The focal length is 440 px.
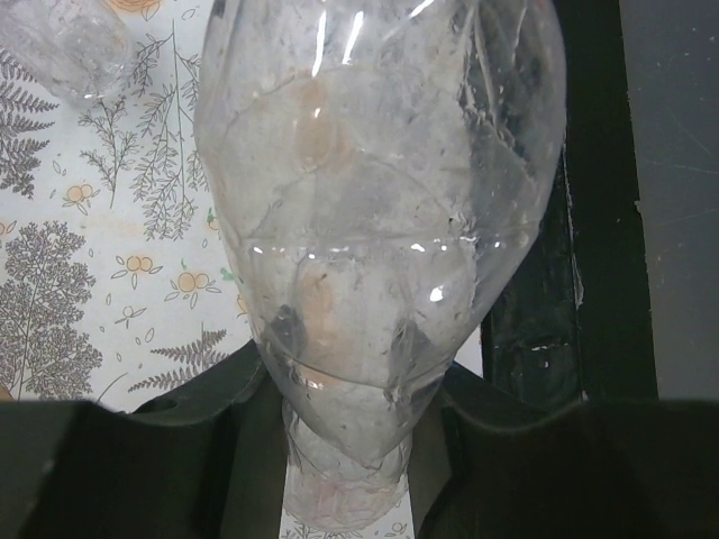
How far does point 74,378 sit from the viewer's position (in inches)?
10.95

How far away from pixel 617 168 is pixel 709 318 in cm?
12.7

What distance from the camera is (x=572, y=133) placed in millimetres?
321

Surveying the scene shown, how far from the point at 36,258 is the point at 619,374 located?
15.81 inches

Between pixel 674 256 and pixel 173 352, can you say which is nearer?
pixel 173 352

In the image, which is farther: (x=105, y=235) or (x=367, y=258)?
(x=105, y=235)

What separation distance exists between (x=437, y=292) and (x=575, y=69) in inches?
13.31

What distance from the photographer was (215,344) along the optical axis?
28.7 cm

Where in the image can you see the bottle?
(382,225)

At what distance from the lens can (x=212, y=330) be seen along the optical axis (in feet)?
0.944

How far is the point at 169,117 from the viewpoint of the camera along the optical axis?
298 mm

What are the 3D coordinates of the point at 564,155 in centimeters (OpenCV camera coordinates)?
(15.6, -8.6, 31.9)

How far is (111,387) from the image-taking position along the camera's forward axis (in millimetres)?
279

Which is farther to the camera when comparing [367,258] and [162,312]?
[162,312]

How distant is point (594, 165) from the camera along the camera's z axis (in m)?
0.320

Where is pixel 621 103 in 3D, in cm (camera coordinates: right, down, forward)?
(20.3, -12.7, 32.6)

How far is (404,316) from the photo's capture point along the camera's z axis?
7.0cm

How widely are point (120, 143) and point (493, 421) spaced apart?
0.308 metres
